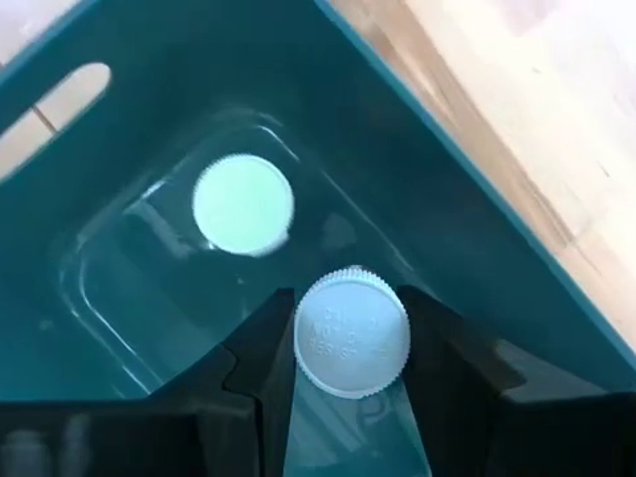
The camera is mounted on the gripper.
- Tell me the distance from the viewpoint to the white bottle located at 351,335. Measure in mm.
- 91 millimetres
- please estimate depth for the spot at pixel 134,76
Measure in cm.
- 12.7 centimetres
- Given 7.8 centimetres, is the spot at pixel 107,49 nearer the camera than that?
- No
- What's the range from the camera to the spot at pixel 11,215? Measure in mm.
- 133 millimetres
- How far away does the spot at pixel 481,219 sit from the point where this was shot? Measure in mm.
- 115 millimetres
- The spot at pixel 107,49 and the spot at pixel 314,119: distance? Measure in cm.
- 7.0 centimetres
